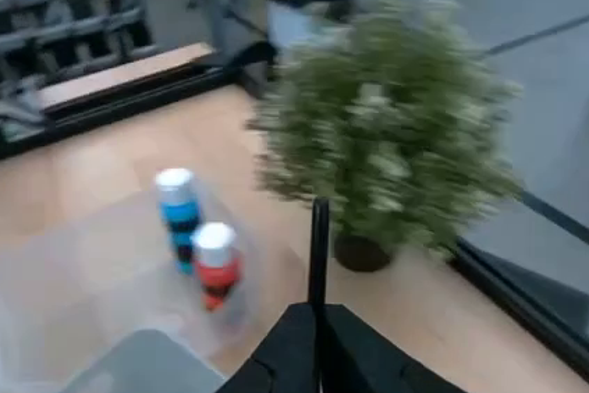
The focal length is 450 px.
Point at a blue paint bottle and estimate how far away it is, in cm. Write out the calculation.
Position in the image: (181, 215)
Edge pixels: (166, 224), (200, 217)
Apparent size = √((200 − 166)² + (224 − 217)²) = 35 px
Real size ≈ 3.0 cm
Distance from the camera = focal length × real size ÷ apparent size = 450 × 3.0 ÷ 35 = 38.6 cm
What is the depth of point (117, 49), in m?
2.080
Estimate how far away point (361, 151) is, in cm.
27.7
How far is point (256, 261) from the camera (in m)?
0.434
